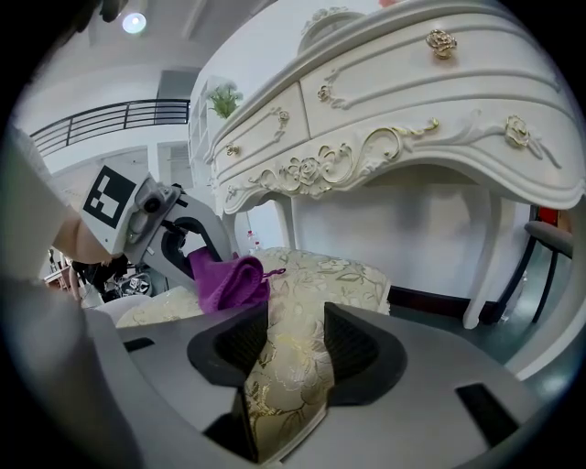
Tell me the distance between the camera and the cloth at (229, 283). Measure in cm. Digits only.
=> 10.6
Depth-wise, pixel (279, 321) or pixel (352, 151): which comes first?
=> pixel (279, 321)
Please tell me the depth of pixel (292, 307) as seen from the camera. Measure in cm. Digits only.
=> 12.0
